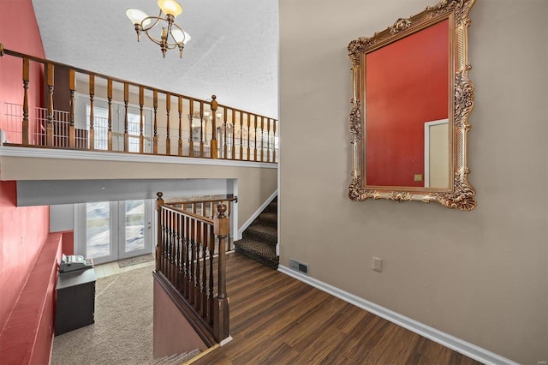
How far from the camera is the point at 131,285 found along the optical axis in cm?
484

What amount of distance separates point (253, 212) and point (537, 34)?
11.7 ft

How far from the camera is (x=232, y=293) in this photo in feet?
7.55

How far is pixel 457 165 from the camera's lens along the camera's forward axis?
148 cm

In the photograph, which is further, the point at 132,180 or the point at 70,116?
the point at 132,180

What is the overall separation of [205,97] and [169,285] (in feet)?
18.5

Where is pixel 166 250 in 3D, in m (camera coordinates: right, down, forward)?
(-1.28, 0.81, 2.66)

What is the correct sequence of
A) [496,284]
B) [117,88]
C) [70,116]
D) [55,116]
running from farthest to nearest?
1. [117,88]
2. [55,116]
3. [70,116]
4. [496,284]

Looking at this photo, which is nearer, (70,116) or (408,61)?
(408,61)

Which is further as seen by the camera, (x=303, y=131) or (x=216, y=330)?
(x=303, y=131)

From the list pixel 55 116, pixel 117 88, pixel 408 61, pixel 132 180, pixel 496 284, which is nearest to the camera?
pixel 496 284

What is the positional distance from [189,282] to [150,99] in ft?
20.5

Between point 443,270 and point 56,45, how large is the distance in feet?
21.5

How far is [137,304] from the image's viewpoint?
4.23 m

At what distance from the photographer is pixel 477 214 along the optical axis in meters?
1.45

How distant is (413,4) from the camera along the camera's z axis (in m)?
1.69

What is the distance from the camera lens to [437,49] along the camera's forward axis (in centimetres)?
156

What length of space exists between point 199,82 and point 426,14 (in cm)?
516

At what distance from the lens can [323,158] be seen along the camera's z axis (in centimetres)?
234

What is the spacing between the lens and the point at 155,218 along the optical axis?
6.51 meters

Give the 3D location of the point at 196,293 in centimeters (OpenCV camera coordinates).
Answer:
(-69, 99, 200)

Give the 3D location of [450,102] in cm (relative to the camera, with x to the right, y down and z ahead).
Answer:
(118, -53, 149)

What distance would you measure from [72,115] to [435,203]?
145 inches
